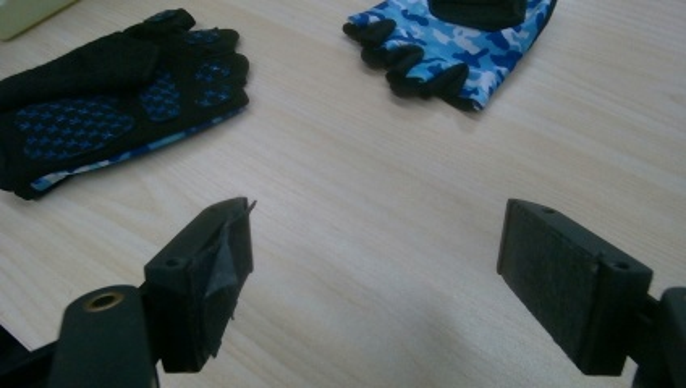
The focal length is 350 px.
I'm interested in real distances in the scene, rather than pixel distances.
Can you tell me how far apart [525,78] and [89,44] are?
0.231m

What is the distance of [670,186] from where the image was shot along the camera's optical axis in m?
0.157

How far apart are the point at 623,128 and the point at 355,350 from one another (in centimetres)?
17.0

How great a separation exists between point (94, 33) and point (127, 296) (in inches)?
8.43

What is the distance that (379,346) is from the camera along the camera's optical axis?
12.3 cm

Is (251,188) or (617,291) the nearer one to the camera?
(617,291)

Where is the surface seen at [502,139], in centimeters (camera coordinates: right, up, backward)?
(7.7, 2.6, -17.0)

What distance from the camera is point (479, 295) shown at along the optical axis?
0.433 ft

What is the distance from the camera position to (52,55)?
0.644 ft

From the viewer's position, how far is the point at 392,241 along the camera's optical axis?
5.62 inches

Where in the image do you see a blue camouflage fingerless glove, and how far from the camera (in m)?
[460,55], 0.183 m

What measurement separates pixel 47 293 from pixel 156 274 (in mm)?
107

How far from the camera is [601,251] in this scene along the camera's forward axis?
68mm

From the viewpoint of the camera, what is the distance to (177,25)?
0.195 m

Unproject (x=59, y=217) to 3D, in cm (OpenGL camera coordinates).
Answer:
(-11.9, -1.0, -14.7)

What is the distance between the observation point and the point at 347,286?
5.24 inches

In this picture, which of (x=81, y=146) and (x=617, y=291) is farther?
(x=81, y=146)

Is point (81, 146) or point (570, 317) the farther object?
point (81, 146)
